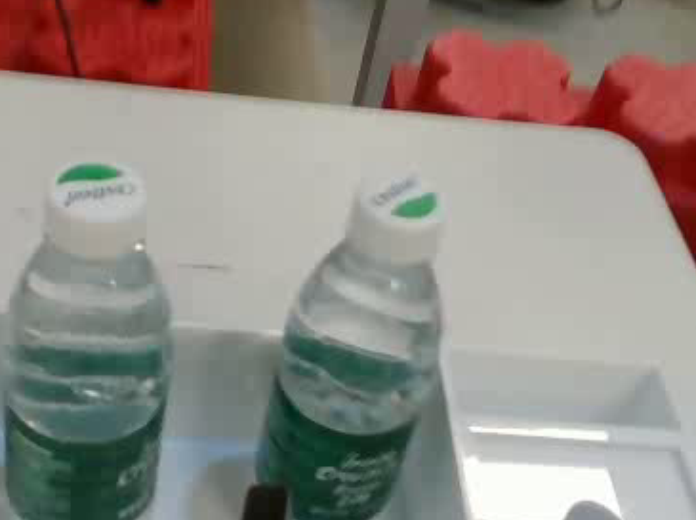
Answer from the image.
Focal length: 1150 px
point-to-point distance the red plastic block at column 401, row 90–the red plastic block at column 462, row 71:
6 cm
